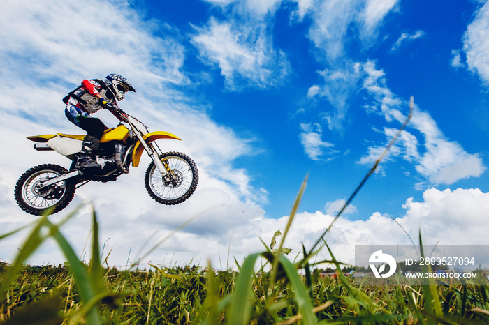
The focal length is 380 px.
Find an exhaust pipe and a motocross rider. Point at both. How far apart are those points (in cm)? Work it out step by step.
Exhaust pipe: at (120, 157), depth: about 418.5 cm
Motocross rider: at (90, 105), depth: about 453.3 cm
Offset across the image: about 77.9 cm
Depth offset = 453.3 - 418.5 = 34.8 cm
Straight-line distance = sqrt(offset across the image^2 + depth offset^2) = sqrt(77.9^2 + 34.8^2) = 85.3 cm
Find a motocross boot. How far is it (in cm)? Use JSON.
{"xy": [88, 153], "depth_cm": 428.0}
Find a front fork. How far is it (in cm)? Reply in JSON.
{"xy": [154, 157], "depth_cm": 421.7}
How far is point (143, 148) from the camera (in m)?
4.391
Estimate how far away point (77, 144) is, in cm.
430.1
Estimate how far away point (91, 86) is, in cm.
444.5
